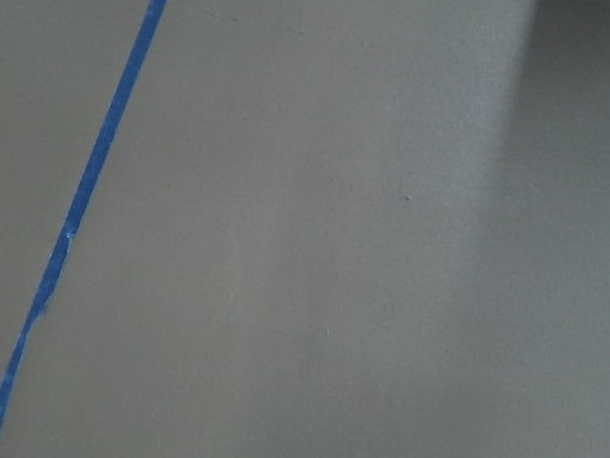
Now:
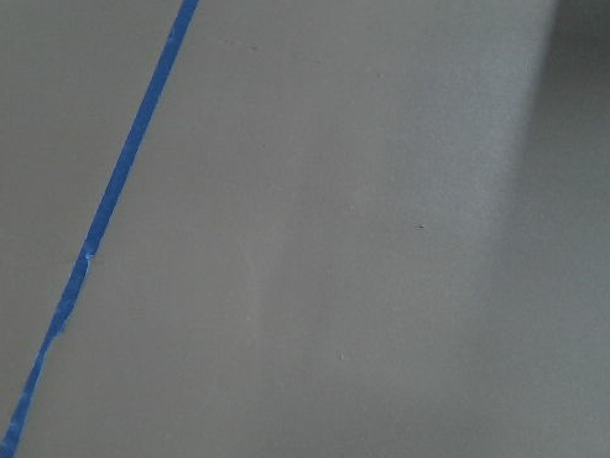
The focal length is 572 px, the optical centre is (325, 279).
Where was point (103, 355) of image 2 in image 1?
[85, 335]
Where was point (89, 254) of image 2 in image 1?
[70, 233]
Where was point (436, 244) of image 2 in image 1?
[422, 215]
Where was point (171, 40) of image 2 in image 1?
[150, 13]
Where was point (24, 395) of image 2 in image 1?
[6, 377]
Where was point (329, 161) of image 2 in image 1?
[313, 133]
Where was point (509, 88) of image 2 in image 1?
[495, 55]
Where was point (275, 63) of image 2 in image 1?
[256, 35]
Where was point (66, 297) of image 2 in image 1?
[47, 277]
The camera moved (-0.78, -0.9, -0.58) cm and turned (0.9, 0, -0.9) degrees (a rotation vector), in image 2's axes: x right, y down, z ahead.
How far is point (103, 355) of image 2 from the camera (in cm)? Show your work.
Match in image 1: (85, 335)
Lens distortion: small
With the camera's turn undone = (85, 335) rotated by (-0.9, 0, 0.9) degrees = (84, 340)
Shift in x = 84 - 103 = -19 px
Pixels from centre = 84 - 325 = -241 px
Depth = (focal length * move right - pixels from centre * move ahead) / shift = (572 * (-0.78) - (-241) * (-0.58)) / (-19) = (-446.16 - 139.78) / (-19) = -585.94 / (-19) = 30.8 cm
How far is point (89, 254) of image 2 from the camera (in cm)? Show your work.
Match in image 1: (70, 233)
Lens distortion: small
With the camera's turn undone = (70, 233) rotated by (-0.9, 0, 0.9) degrees = (71, 238)
Shift in x = 71 - 89 = -18 px
Pixels from centre = 71 - 325 = -254 px
Depth = (focal length * move right - pixels from centre * move ahead) / shift = (572 * (-0.78) - (-254) * (-0.58)) / (-18) = (-446.16 - 147.32) / (-18) = -593.48 / (-18) = 33.0 cm
